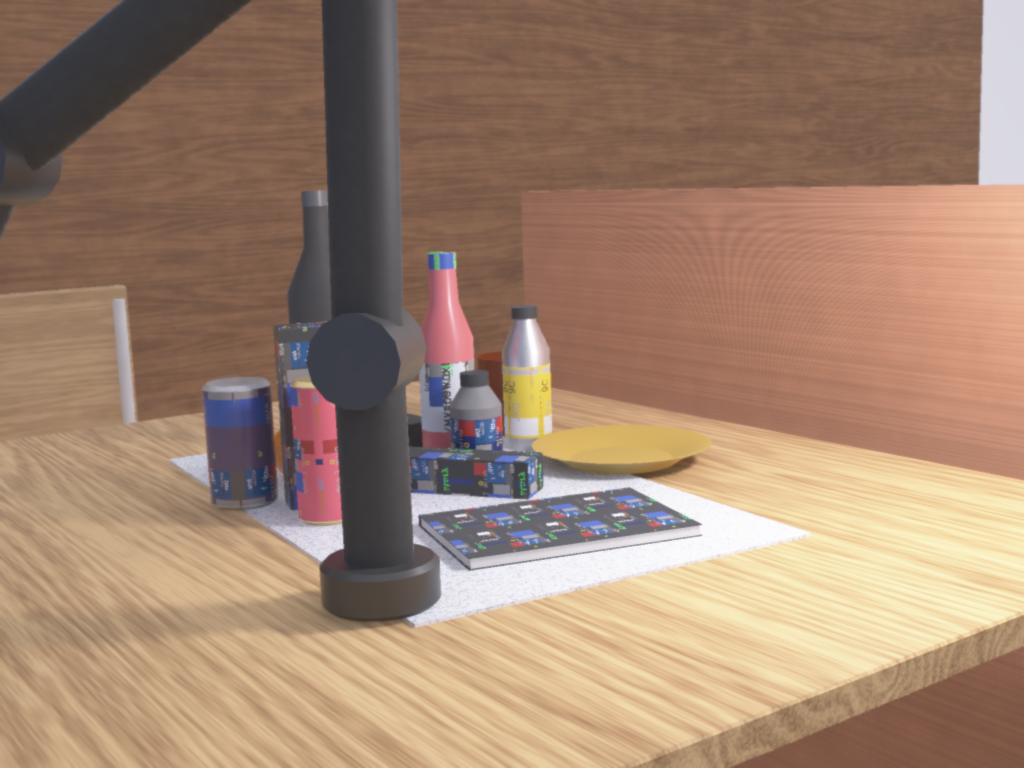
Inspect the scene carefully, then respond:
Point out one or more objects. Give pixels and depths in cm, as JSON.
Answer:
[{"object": "bottle", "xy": [526, 381], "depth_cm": 141.7}, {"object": "plate", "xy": [621, 447], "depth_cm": 141.5}]

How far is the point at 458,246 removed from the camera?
14.007ft

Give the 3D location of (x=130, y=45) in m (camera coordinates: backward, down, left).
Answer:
(-0.852, -0.230, 0.259)

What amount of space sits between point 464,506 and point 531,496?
2.70 inches

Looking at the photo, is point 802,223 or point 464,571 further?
point 802,223

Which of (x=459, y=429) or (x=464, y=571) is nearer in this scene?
(x=464, y=571)

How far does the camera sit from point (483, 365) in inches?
59.76

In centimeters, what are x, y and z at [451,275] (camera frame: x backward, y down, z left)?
(-134.7, -11.6, 6.5)

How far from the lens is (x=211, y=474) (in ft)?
4.008

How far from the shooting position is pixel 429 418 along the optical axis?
1.360m

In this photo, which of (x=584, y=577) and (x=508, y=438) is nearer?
(x=584, y=577)

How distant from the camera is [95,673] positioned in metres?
0.832

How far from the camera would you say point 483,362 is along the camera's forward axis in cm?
151.7

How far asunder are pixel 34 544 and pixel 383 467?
1.394 ft

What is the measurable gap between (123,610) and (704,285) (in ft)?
3.281

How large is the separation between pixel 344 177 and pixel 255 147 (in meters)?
3.075

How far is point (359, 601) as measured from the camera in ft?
2.940

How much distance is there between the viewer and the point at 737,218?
65.24 inches
